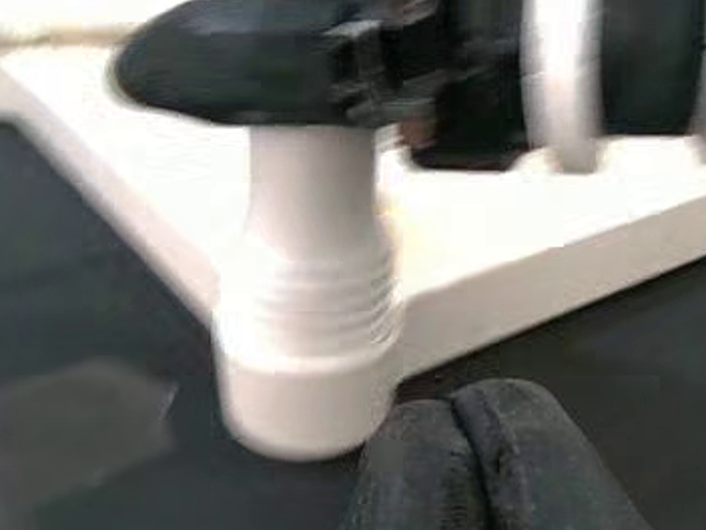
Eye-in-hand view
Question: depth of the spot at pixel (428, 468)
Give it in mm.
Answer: 73 millimeters.

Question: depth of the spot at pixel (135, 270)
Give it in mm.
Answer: 338 millimeters.

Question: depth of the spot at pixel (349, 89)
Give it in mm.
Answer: 178 millimeters.

